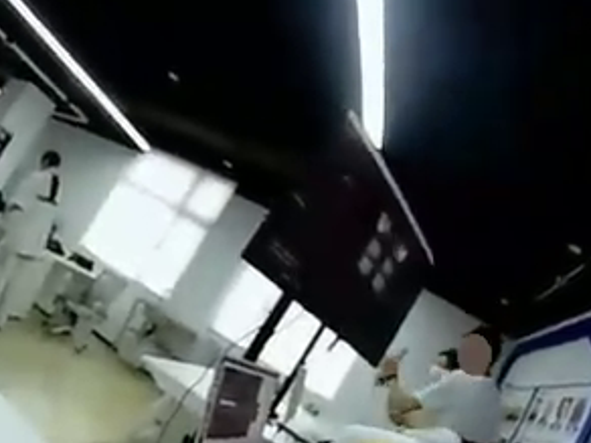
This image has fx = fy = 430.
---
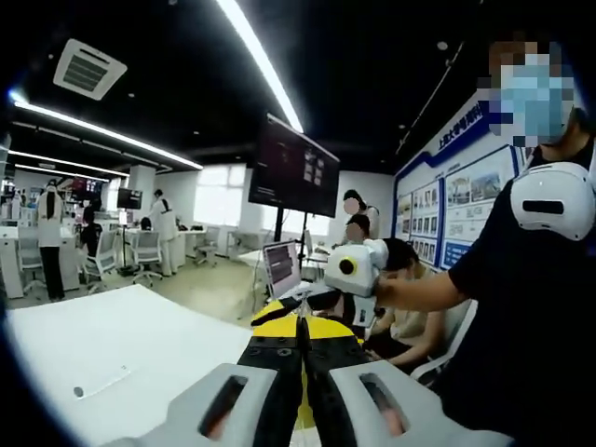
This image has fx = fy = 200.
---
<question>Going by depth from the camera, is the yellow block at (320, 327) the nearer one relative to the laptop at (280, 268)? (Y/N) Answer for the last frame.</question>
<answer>Y</answer>
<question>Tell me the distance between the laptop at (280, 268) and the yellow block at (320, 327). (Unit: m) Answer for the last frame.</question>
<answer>About 0.83 metres</answer>
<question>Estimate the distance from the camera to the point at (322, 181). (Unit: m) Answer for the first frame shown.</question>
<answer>About 0.77 metres</answer>
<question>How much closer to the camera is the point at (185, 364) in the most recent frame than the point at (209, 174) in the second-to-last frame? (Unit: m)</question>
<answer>5.28 metres</answer>
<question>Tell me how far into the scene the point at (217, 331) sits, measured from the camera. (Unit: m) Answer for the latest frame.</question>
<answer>About 0.63 metres</answer>
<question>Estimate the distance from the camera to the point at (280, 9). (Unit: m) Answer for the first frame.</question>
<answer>About 2.57 metres</answer>
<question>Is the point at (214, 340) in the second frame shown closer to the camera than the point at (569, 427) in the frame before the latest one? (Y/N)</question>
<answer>Y</answer>
